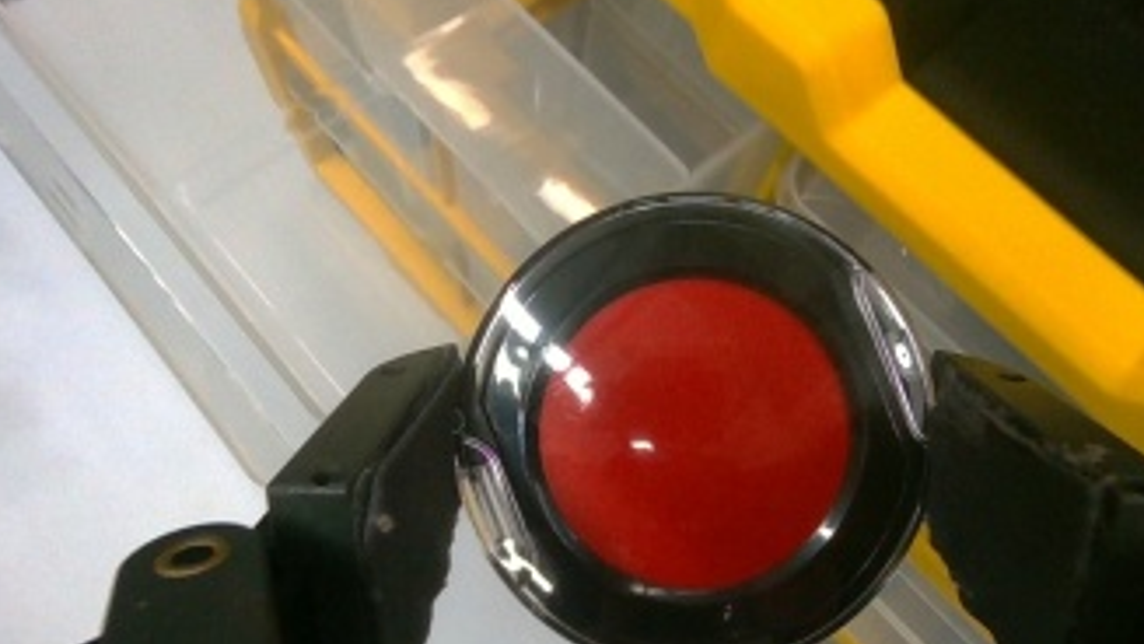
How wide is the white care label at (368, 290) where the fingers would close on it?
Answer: not in frame
